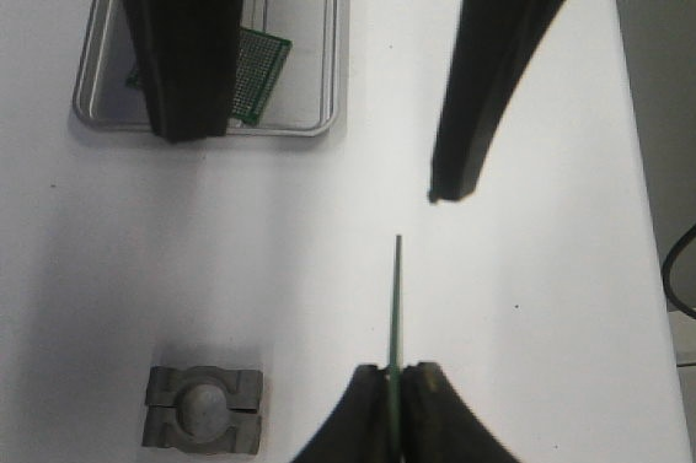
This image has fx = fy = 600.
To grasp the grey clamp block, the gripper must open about 5.1 centimeters.
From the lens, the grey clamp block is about 29.1 centimeters away.
